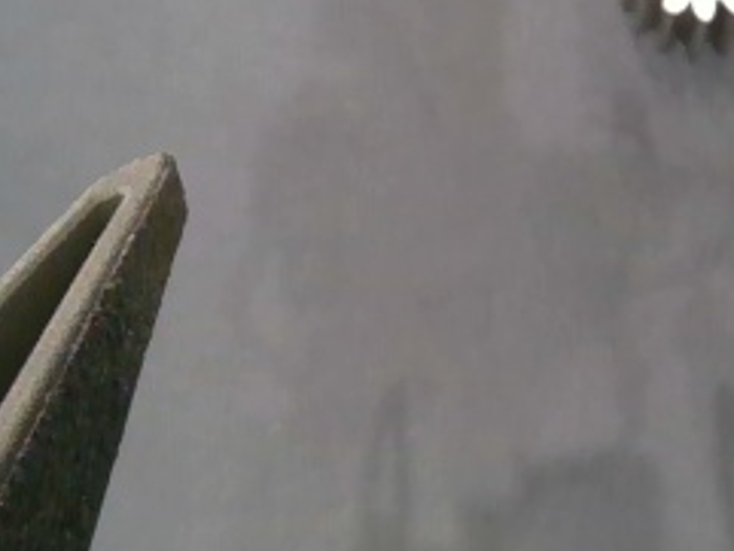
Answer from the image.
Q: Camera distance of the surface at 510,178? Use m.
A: 0.318 meters
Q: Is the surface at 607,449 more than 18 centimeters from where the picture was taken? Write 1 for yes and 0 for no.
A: 1
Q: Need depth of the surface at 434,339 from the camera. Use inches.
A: 12.4 inches
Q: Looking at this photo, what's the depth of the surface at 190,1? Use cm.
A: 34.7 centimeters
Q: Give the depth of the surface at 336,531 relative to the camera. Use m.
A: 0.311 meters
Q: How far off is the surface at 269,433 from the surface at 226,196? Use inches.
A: 3.1 inches
